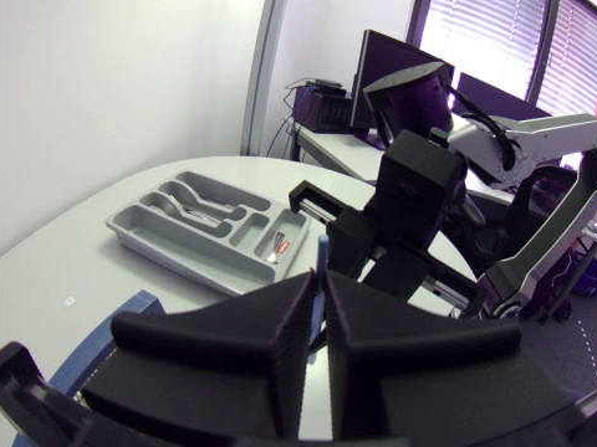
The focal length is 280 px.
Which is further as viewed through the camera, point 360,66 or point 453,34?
point 453,34

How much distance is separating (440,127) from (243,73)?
115.8 cm

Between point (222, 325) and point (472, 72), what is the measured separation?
2518mm

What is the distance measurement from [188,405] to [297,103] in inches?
58.81

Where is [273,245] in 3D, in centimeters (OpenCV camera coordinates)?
(-5.3, 4.5, 57.9)

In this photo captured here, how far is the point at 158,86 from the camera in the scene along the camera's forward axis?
71.6 centimetres

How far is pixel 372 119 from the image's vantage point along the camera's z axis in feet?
3.87

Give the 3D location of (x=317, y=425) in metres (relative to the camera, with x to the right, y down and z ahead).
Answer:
(0.018, 0.259, 0.292)

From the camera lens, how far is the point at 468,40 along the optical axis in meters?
1.60

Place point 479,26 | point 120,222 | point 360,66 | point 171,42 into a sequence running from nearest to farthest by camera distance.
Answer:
point 120,222, point 171,42, point 360,66, point 479,26

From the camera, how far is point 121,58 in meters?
0.54

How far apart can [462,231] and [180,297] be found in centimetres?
107.2

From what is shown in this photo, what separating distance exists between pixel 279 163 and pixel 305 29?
1.09 metres

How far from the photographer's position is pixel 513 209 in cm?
77.3

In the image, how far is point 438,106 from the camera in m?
0.18

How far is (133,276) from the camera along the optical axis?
1.452 ft

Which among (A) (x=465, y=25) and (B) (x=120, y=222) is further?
(A) (x=465, y=25)

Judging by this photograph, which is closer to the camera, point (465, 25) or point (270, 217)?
point (270, 217)

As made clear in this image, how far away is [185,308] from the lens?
0.41 meters

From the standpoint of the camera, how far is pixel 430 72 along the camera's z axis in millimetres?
174

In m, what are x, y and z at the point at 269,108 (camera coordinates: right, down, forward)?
(-0.163, -0.603, 1.397)

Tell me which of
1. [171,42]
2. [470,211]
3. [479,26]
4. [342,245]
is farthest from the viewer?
[479,26]

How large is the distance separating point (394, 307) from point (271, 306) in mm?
29
